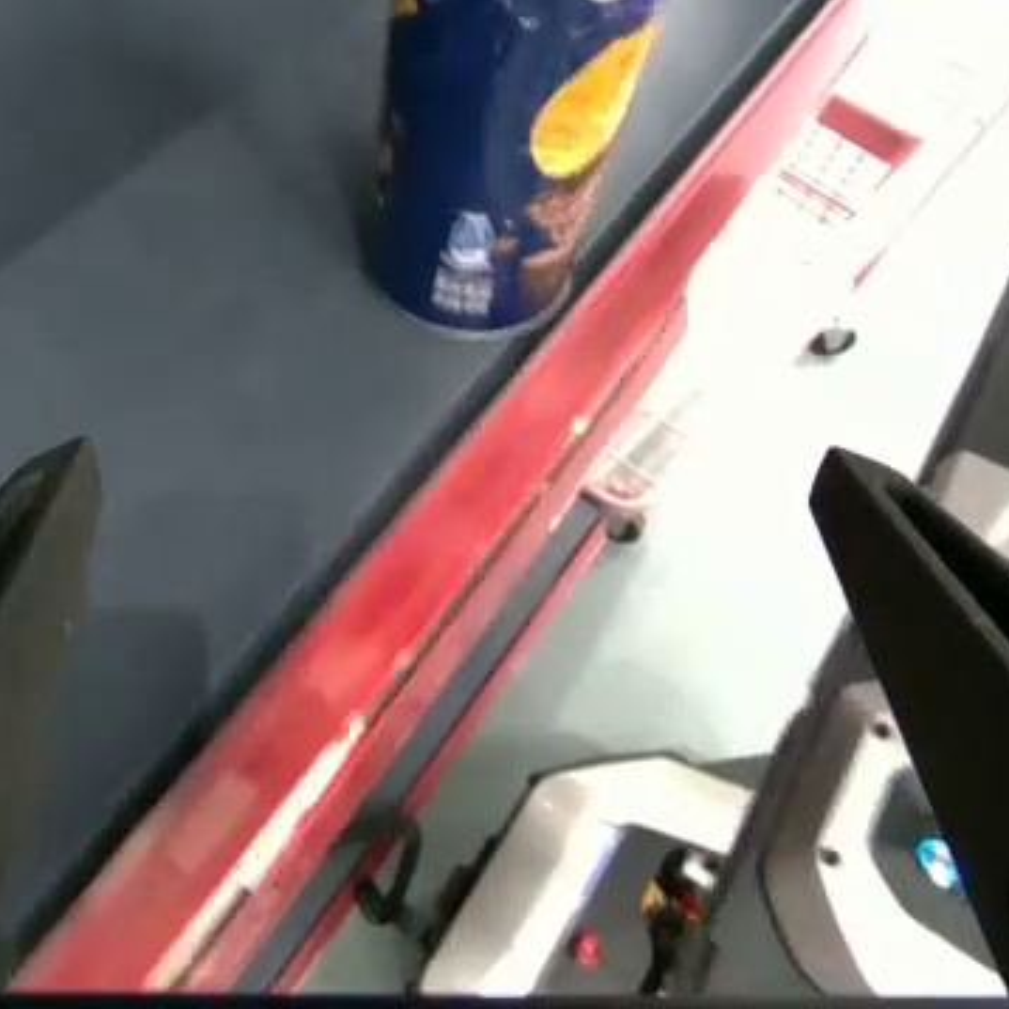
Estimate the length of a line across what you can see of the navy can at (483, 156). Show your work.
True size ≈ 6.0 cm
Opposite edges: (379, 145), (597, 169)
Size in pixels = √((597 − 379)² + (169 − 145)²) = 219 px
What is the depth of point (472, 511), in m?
0.279
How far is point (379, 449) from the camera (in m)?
0.269
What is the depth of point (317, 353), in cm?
28.2
